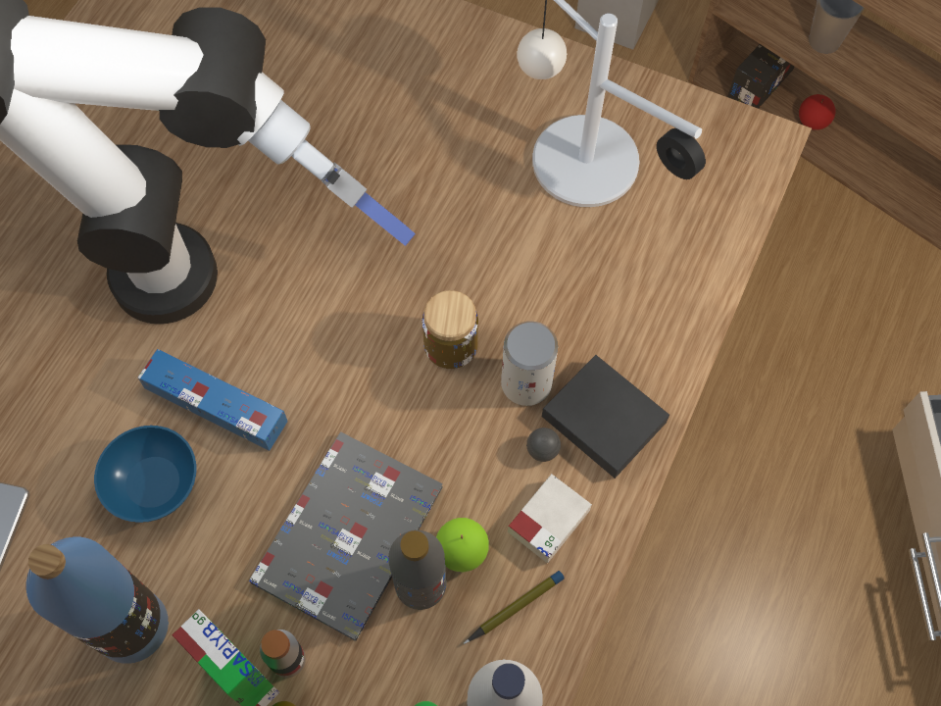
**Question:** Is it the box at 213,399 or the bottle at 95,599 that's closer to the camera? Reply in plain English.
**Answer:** Measured from the camera, the closer of the box at 213,399 and the bottle at 95,599 is the bottle.

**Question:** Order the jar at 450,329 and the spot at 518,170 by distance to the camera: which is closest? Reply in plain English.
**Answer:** The nearer to the camera, of the jar at 450,329 and the spot at 518,170, is the jar at 450,329.

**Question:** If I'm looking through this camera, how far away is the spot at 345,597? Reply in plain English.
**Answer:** Looking through the camera, the spot at 345,597 is about 1.37 meters away.

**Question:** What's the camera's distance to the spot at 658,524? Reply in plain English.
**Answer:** The spot at 658,524 has a depth from the camera of 2.08 meters.

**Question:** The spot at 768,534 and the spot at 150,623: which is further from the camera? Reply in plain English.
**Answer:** Of the spot at 768,534 and the spot at 150,623, the more distant from the viewpoint is the spot at 768,534.

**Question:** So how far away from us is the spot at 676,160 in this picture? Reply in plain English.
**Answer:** The z-distance from the camera to the spot at 676,160 is 1.44 meters.

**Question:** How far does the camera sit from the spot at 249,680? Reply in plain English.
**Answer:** From the lens, the spot at 249,680 is about 1.20 meters away.

